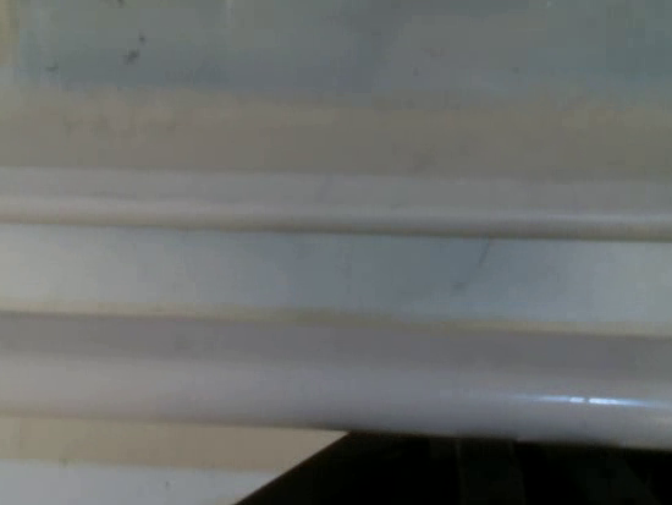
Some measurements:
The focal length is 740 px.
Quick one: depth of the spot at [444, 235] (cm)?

It's 28.7 cm away.

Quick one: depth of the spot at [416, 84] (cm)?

The spot at [416, 84] sits about 30.4 cm away.

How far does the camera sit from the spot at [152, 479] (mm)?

It's about 268 mm away.

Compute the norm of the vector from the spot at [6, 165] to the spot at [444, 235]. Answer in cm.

18.3 cm or so.

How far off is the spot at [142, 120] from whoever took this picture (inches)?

The camera is 12.3 in from the spot at [142, 120].

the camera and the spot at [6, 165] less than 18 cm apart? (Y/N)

N

